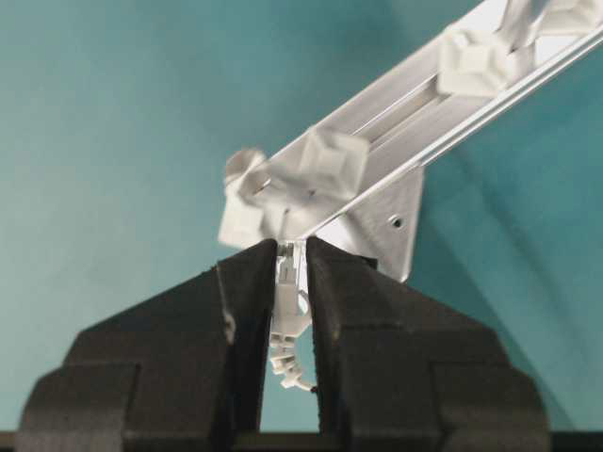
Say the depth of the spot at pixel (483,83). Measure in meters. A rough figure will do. approximately 0.18 m
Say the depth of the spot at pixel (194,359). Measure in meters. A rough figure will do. approximately 0.08 m
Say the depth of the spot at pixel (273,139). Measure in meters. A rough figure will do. approximately 0.23 m
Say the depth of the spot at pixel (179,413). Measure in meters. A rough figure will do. approximately 0.07 m
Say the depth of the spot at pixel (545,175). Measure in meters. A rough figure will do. approximately 0.21 m
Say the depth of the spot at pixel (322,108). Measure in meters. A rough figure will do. approximately 0.23 m
